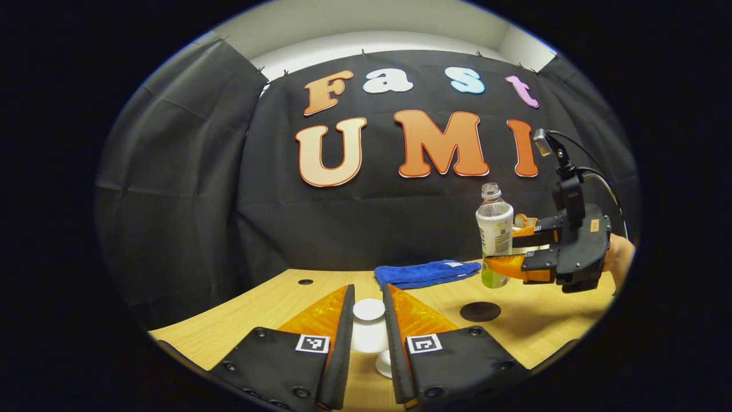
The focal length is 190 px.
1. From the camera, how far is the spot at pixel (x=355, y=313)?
roughly 10.3cm
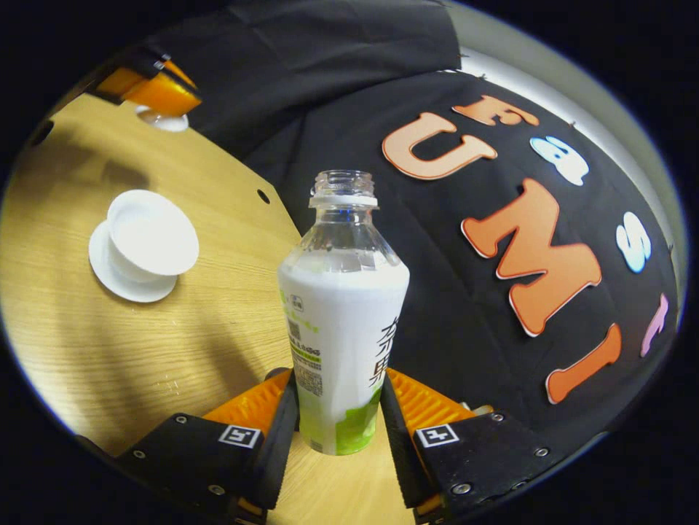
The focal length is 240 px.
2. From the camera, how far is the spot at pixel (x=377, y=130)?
roughly 63.9cm
